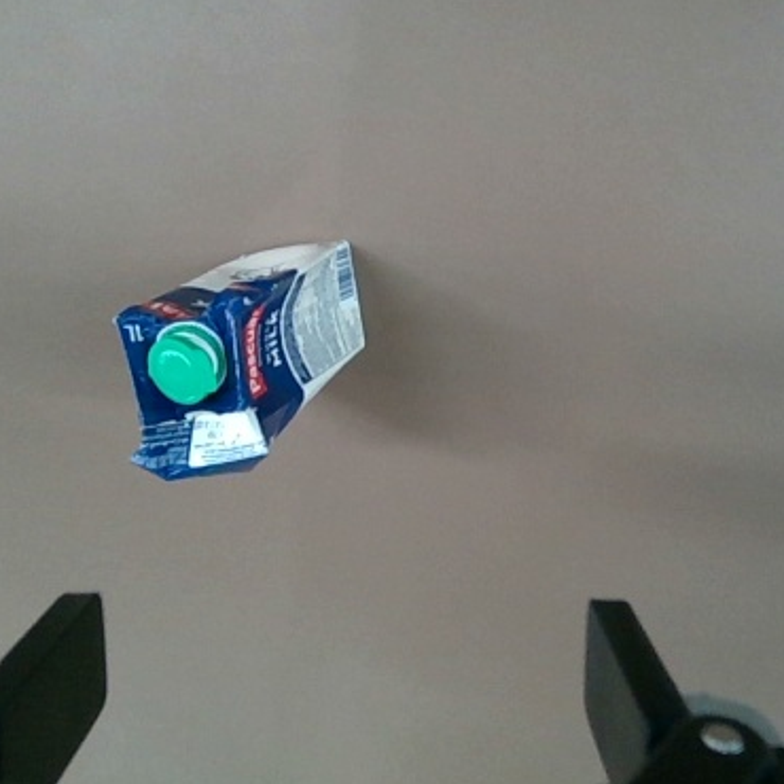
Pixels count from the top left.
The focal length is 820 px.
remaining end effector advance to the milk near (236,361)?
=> Looking down the gripper's axis, the fingertips are behind the milk near (236,361) by 0.184 m.
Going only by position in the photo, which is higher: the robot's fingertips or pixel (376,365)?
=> Pixel (376,365) is higher in the photo.
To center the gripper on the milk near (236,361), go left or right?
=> Relative to the gripper, the milk near (236,361) is on the left.
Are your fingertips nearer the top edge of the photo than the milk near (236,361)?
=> No.
